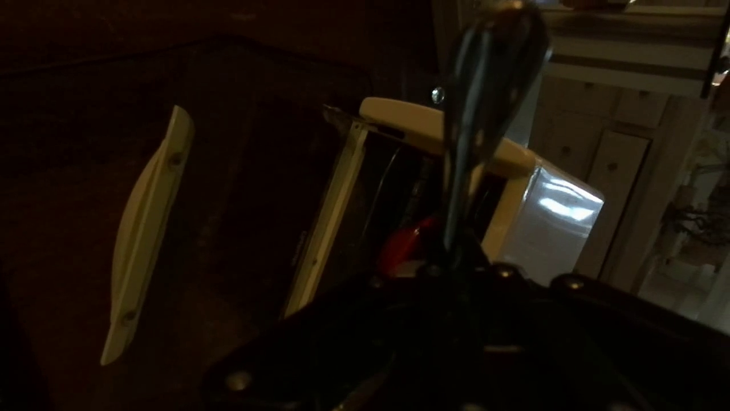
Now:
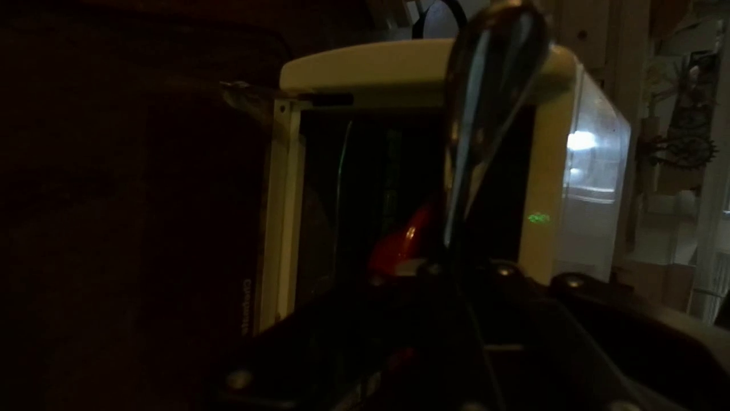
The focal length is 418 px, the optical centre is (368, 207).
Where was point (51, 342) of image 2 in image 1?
[191, 235]
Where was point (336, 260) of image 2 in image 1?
[363, 235]
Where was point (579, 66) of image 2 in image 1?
[539, 163]
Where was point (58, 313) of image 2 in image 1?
[199, 220]
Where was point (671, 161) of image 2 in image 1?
[694, 233]
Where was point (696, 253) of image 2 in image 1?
hidden
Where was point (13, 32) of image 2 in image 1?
[223, 58]
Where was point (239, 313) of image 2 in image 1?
[292, 251]
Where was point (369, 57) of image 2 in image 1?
[421, 115]
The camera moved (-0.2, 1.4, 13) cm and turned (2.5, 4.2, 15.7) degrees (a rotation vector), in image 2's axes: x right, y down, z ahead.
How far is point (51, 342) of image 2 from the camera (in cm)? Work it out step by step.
Same point in image 1: (191, 235)
Lens distortion: small
With the camera's turn undone = (191, 235) rotated by (-2.5, -4.2, -15.7) degrees = (170, 308)
Parallax in x = 170 − 51 = 119 px
Pixels from centre = 170 − 368 = -198 px
Depth = (focal length × move right − pixels from centre × move ahead) ÷ parallax = (418 × (-0.2) − (-198) × 13) ÷ 119 = (-83.6 − (-2574)) ÷ 119 = 2490.4 ÷ 119 = 20.9 cm
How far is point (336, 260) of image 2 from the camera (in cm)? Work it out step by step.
Same point in image 1: (363, 235)
Lens distortion: small
With the camera's turn undone = (363, 235) rotated by (-2.5, -4.2, -15.7) degrees = (343, 258)
Parallax in x = 343 − 336 = 7 px, too small to triangulate
Estimated depth ≈ 34.0 cm
